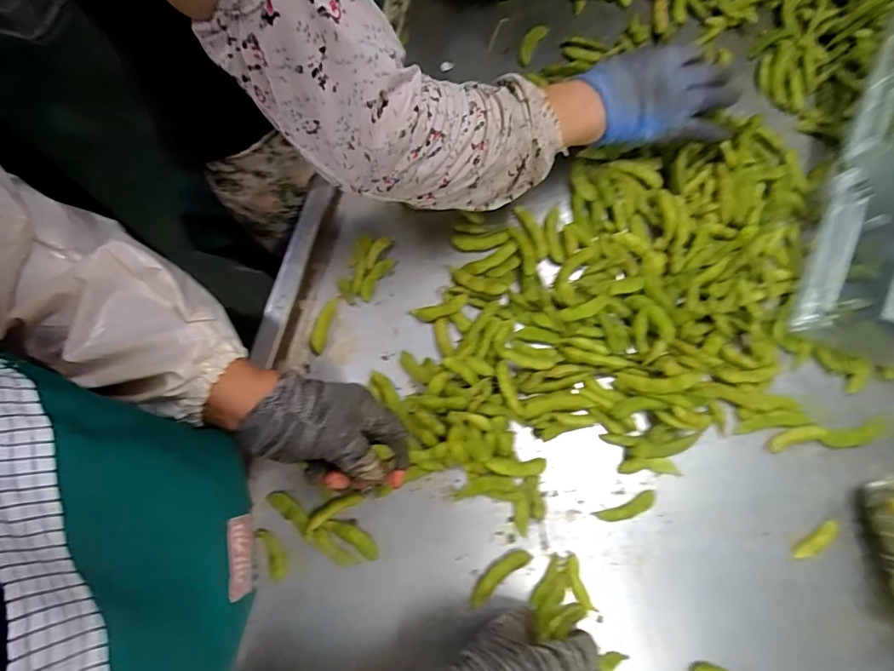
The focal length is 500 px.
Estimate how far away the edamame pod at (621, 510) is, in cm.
42.2
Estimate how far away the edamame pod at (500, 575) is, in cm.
40.3
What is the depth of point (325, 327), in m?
0.46
